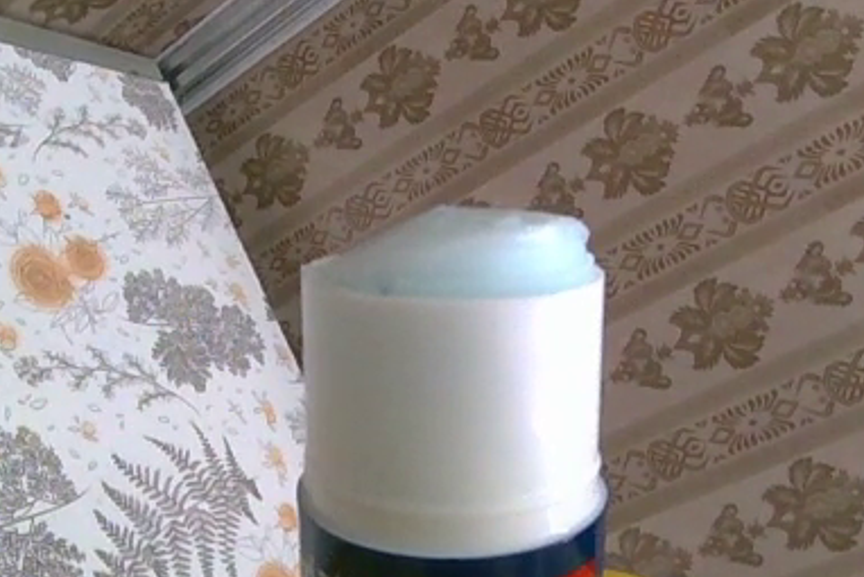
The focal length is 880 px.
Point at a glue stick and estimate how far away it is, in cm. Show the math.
Location: (451, 496)
Endpoints: (301, 524), (600, 524)
Apparent span = 600 - 301 = 299 px
Actual span ≈ 2.3 cm
Depth = focal length × actual span / apparent span = 880 × 2.3 / 299 = 6.8 cm
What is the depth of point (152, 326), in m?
0.567
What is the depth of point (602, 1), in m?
0.651
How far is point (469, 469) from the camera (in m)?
0.062
